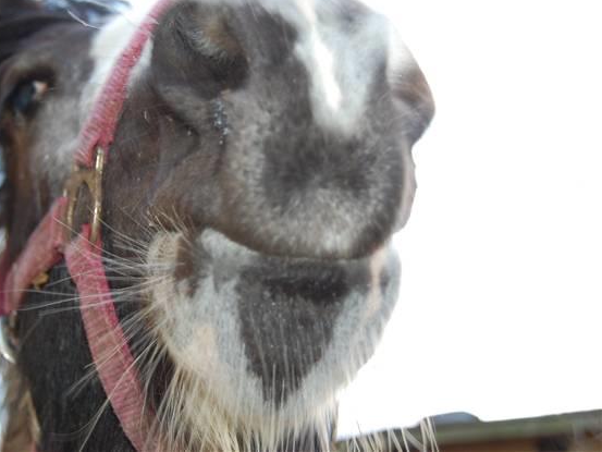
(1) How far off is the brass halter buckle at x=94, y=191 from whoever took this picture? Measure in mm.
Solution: It's 566 millimetres away.
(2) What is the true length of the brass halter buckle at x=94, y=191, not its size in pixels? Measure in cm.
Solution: Around 5.0 centimetres long.
